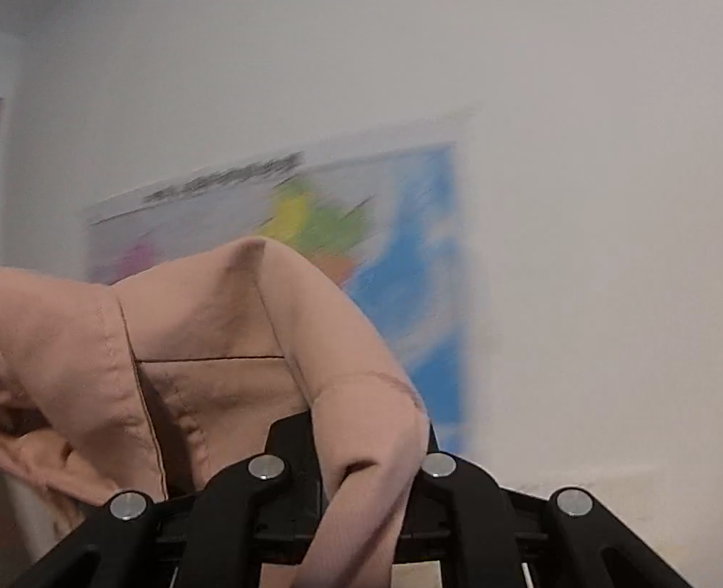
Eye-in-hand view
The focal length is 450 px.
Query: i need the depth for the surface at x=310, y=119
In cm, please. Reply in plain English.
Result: That's 65.0 cm.
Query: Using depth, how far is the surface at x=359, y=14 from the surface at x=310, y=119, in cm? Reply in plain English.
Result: 19.7 cm
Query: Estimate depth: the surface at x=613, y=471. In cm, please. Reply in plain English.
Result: Around 48.7 cm.
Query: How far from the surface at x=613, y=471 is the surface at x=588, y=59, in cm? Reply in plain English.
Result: Roughly 54.3 cm.
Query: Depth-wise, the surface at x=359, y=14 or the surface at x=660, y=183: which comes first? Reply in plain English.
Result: That would be the surface at x=660, y=183.
